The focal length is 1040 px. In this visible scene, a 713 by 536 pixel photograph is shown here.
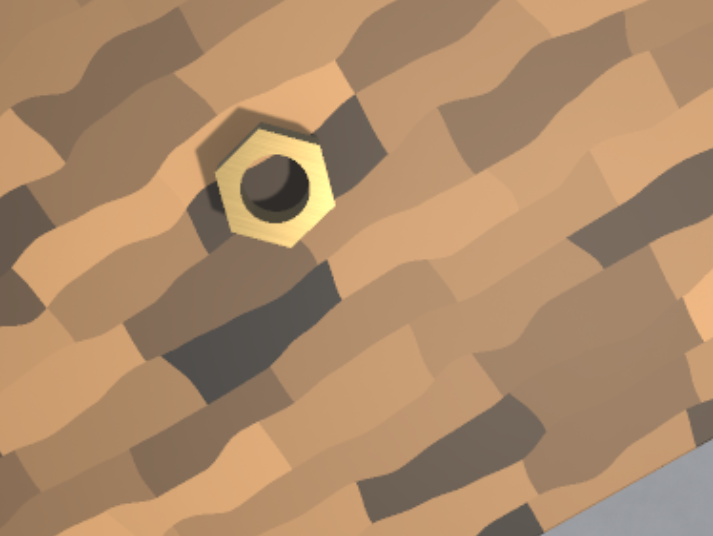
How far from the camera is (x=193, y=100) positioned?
1.235ft

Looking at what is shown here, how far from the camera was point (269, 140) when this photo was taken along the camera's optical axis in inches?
14.24

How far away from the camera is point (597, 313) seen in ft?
1.33

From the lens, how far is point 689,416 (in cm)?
42.0

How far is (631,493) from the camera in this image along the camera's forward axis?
4.782ft

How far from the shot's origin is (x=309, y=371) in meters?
0.41

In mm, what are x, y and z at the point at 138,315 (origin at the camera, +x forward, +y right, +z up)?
(397, -84, -18)

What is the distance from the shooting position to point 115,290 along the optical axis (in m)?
0.39

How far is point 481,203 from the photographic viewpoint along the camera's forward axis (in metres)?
0.39
